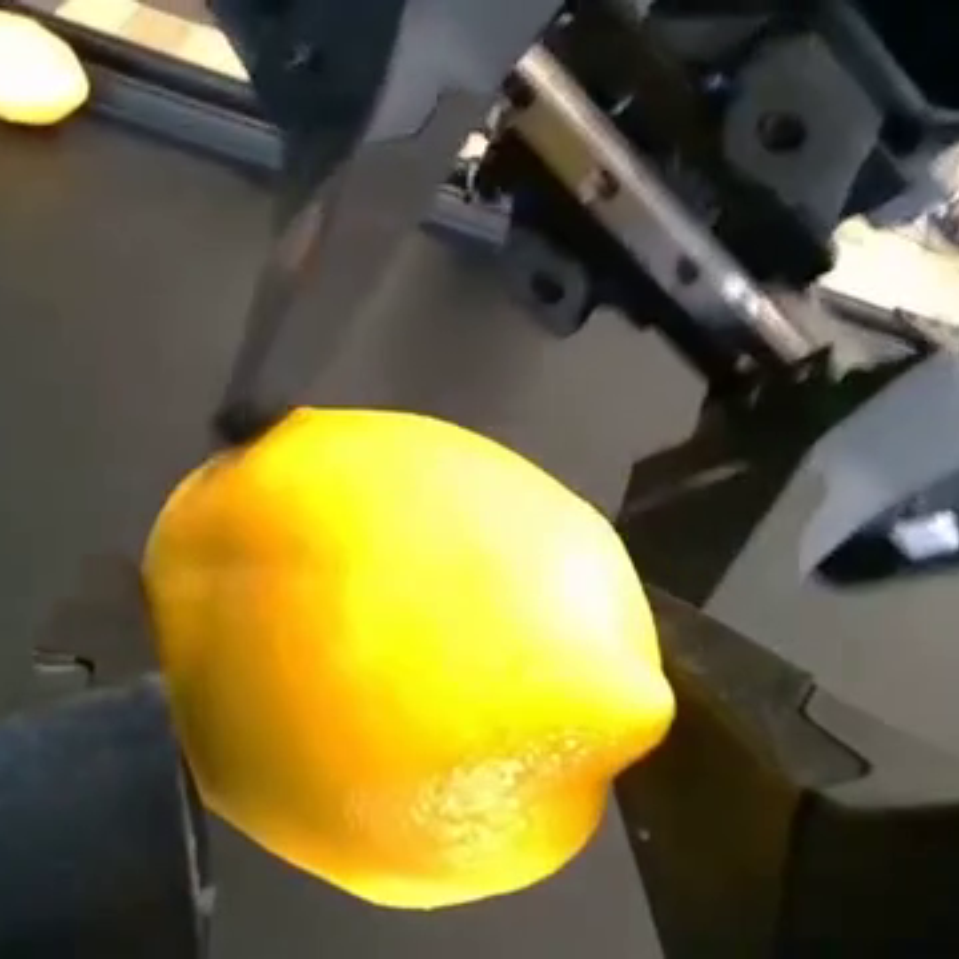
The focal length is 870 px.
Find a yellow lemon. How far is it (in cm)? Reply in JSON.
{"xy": [406, 635], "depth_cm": 8.4}
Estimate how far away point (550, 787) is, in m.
0.09
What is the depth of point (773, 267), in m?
0.15
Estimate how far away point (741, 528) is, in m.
0.14
